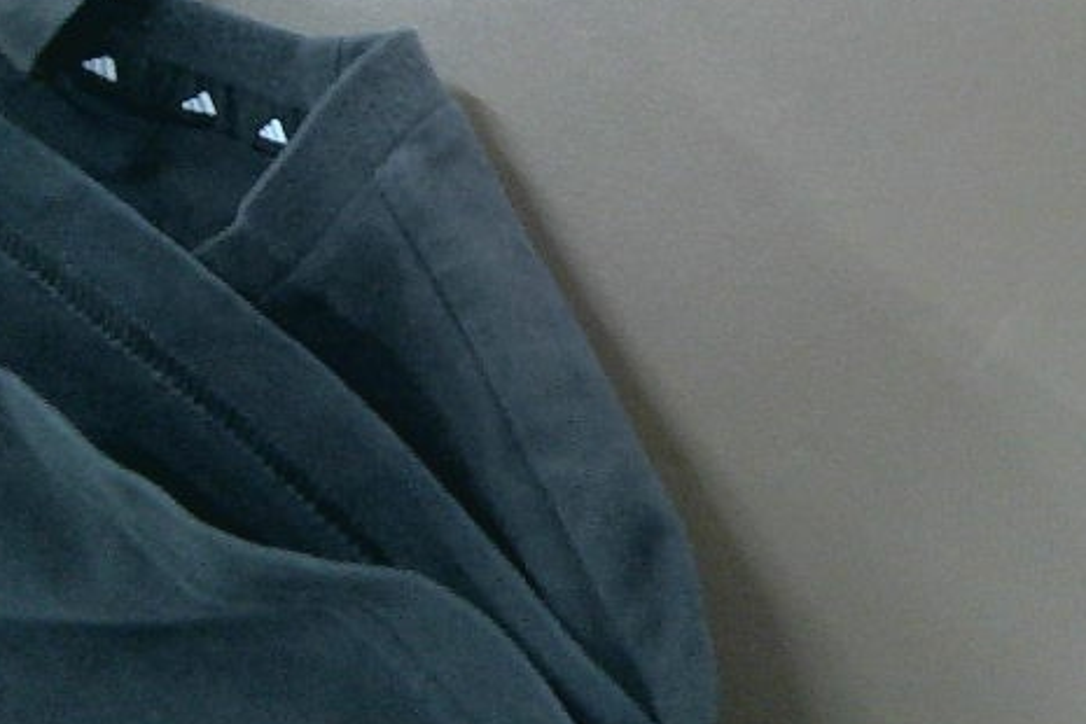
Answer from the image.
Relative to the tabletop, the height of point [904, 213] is 0.0 cm.
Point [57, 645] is 3.2 cm above the tabletop.
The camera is 19.9 cm above the tabletop.
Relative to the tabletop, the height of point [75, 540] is 3.4 cm.
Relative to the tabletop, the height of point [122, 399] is 1.9 cm.
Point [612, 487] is 1.6 cm above the tabletop.
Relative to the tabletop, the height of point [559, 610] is 1.9 cm.
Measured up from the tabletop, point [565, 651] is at 2.1 cm.
